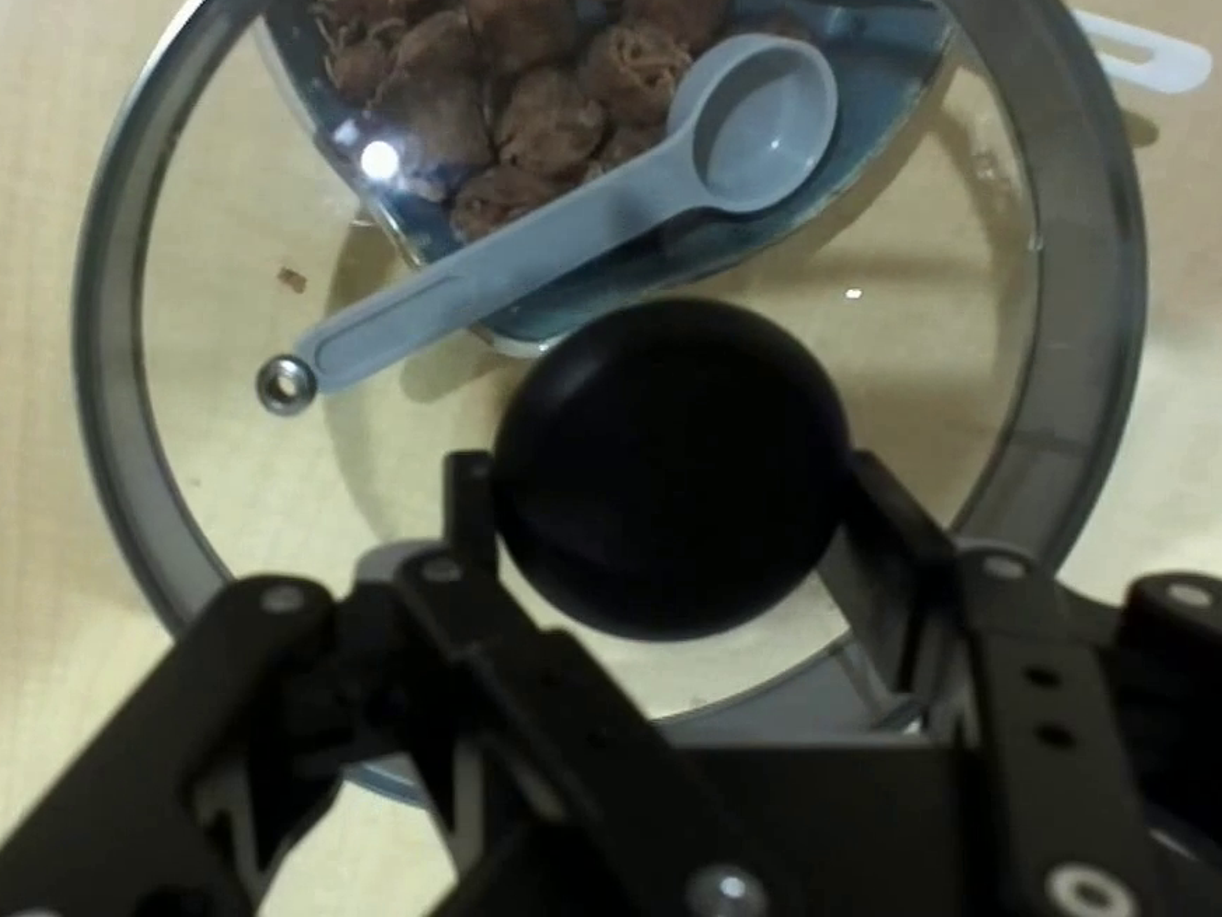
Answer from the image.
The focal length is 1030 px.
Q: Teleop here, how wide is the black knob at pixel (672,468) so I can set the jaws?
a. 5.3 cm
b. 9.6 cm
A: a. 5.3 cm
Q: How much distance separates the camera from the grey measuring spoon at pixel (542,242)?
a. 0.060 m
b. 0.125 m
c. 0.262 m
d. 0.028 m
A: c. 0.262 m
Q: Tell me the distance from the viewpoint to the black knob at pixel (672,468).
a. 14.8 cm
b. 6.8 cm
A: a. 14.8 cm
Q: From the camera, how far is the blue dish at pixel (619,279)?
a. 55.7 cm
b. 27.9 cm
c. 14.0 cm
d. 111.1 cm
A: b. 27.9 cm
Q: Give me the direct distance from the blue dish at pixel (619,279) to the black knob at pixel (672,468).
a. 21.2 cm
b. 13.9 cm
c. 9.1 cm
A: b. 13.9 cm
